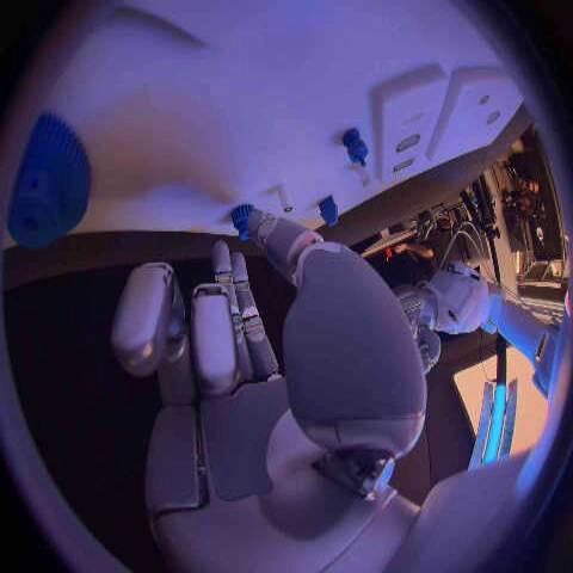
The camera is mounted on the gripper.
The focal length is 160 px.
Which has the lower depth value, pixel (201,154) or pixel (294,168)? pixel (201,154)
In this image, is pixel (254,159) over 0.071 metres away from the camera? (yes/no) yes
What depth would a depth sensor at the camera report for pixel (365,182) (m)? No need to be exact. 0.13 metres
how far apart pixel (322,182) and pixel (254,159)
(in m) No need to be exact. 0.08 metres
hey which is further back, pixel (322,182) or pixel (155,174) pixel (322,182)
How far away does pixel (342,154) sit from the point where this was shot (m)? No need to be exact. 0.11 metres
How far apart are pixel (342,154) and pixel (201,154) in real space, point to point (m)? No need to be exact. 0.11 metres
